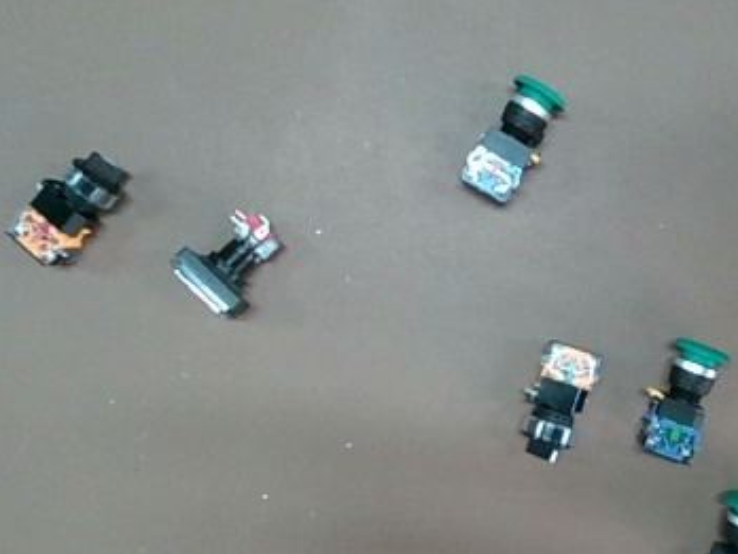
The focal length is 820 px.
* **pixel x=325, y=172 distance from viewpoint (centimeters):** 55.8
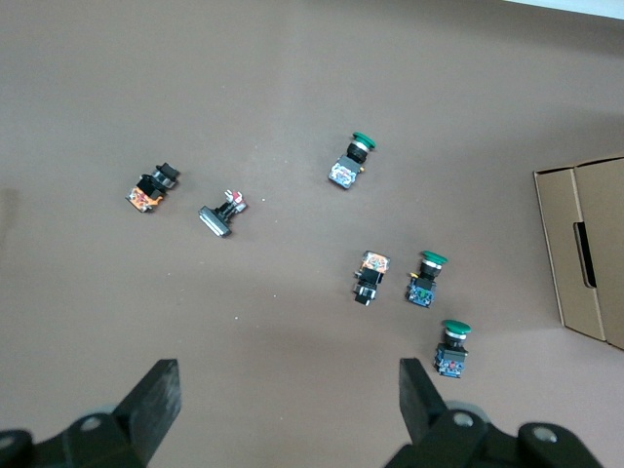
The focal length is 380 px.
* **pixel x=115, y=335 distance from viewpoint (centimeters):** 56.9
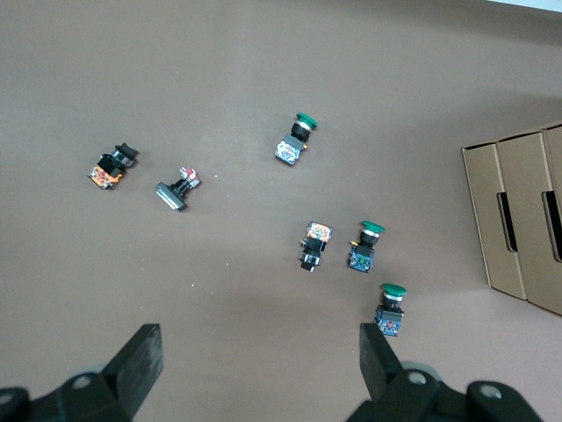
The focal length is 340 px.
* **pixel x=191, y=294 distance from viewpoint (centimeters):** 55.6
